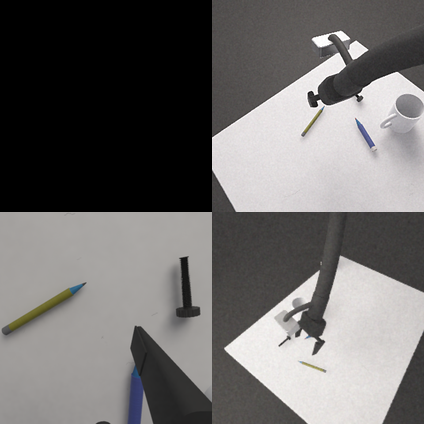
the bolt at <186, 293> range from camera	188 mm
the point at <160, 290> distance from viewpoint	199 mm
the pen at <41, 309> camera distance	191 mm
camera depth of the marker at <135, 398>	206 mm
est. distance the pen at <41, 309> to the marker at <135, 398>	131 mm
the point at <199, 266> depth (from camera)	195 mm
